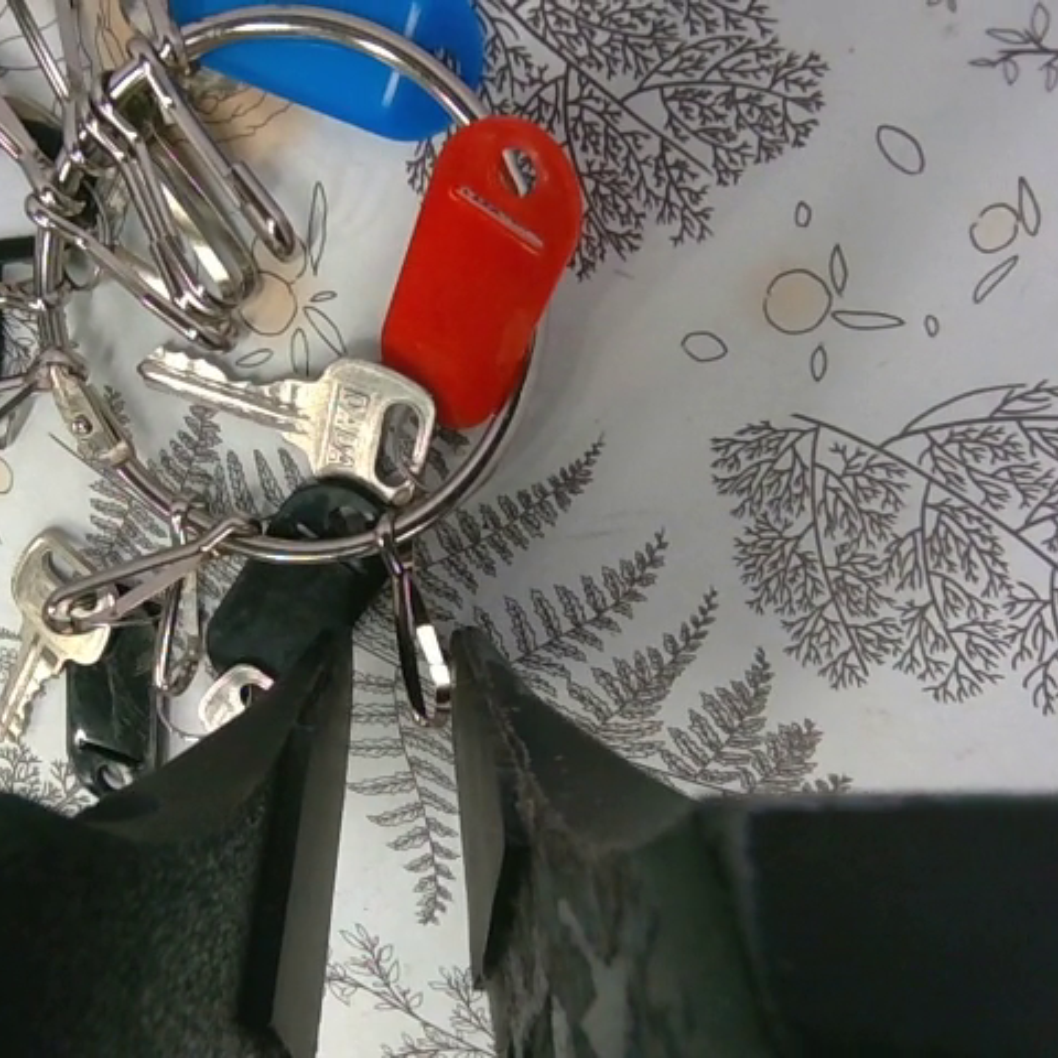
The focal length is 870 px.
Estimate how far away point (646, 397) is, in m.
0.13
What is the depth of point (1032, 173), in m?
0.11
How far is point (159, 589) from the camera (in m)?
0.16
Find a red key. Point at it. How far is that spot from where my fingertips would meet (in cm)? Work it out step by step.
Where the fingertips would meet: pixel (402, 647), depth ≈ 14.9 cm
Red key: pixel (490, 247), depth ≈ 11.4 cm
Ahead = object depth - fingertip depth = 11.4 - 14.9 = -3.5 cm
Right of the fingertips ≈ 1.2 cm
Down from the fingertips ≈ -5.7 cm
Distance = √(ahead² + right² + down²) = √((-3.5)² + 1.2² + (-5.7)²) = 6.8 cm
